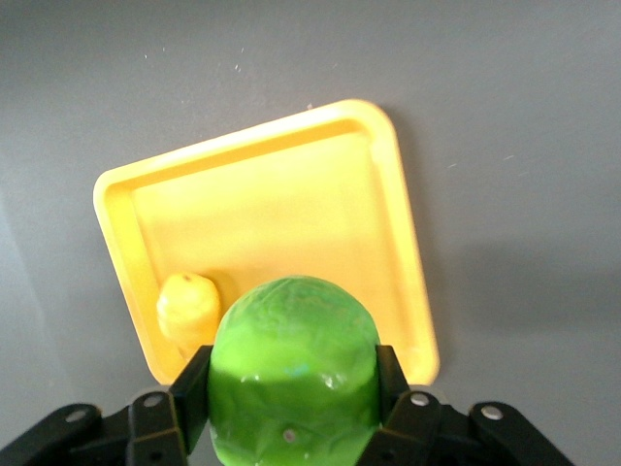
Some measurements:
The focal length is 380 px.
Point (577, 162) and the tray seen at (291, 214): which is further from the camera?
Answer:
the tray seen at (291, 214)
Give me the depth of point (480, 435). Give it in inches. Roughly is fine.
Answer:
4 inches
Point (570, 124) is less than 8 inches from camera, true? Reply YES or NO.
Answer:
NO
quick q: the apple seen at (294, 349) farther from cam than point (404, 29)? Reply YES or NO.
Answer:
NO
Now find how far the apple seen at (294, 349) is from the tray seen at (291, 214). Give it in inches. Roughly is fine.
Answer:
9 inches
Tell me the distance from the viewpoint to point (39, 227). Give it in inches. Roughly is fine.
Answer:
18 inches
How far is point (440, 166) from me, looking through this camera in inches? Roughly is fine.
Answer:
12 inches
